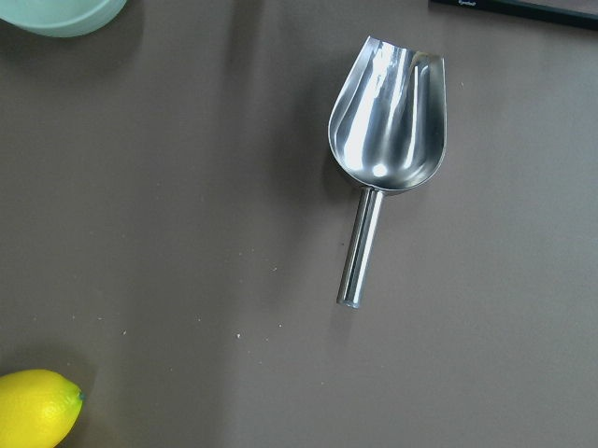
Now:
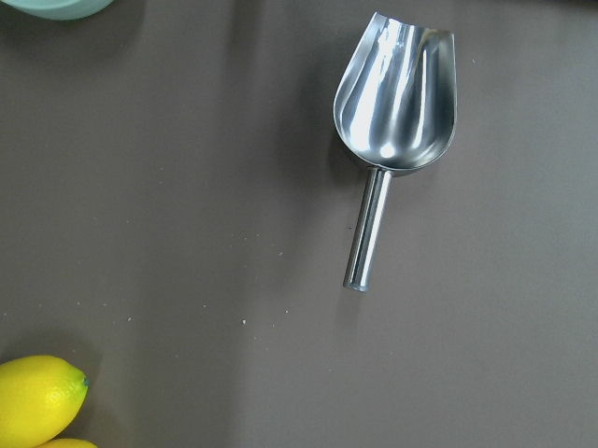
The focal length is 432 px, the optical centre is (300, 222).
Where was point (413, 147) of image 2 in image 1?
[404, 167]
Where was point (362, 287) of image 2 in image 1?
[354, 304]
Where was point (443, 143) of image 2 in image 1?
[433, 164]
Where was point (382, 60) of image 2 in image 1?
[376, 80]
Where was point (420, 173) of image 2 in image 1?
[412, 191]
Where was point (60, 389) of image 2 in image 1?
[55, 404]
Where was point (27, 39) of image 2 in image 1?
[26, 55]
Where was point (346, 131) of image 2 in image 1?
[340, 151]
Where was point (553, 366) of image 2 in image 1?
[538, 379]
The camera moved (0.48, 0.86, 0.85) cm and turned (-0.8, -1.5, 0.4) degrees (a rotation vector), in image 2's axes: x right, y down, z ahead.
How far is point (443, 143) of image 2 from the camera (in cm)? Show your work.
Match in image 1: (433, 164)
Lens distortion: small
Without the rotation = (433, 164) rotated by (0.8, 1.5, -0.4) degrees = (445, 156)
Parallax in y = 156 - 143 = 13 px
Pixels from centre = 156 - 222 = -66 px
Depth = (focal length * move down - pixels from centre * move ahead) / parallax = (432 * 0.86 - (-66) * 0.85) / 13 = (371.52 - (-56.1)) / 13 = 427.62 / 13 = 32.9 cm
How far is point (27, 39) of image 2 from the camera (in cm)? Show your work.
Match in image 1: (26, 55)
Lens distortion: small
Without the rotation = (26, 55) rotated by (0.8, 1.5, -0.4) degrees = (39, 53)
Parallax in y = 53 - 39 = 14 px
Pixels from centre = 53 - 222 = -169 px
Depth = (focal length * move down - pixels from centre * move ahead) / parallax = (432 * 0.86 - (-169) * 0.85) / 14 = (371.52 - (-143.65)) / 14 = 515.17 / 14 = 36.8 cm
